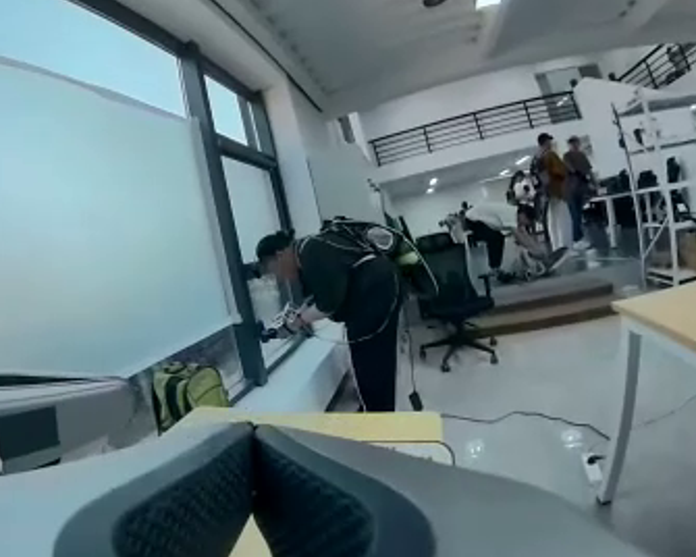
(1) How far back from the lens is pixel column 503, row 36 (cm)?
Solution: 267.5 centimetres
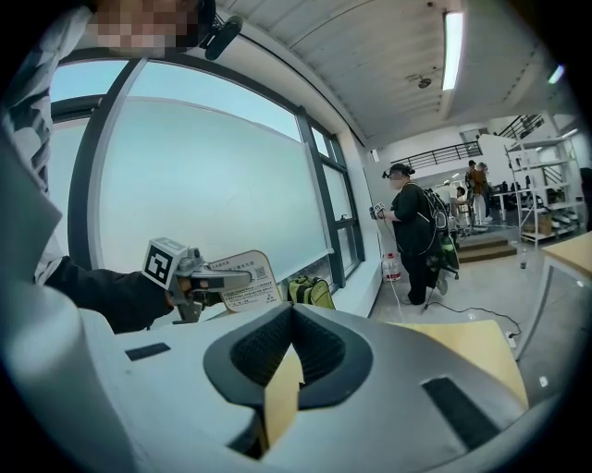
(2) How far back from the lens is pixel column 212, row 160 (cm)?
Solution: 67.5 centimetres
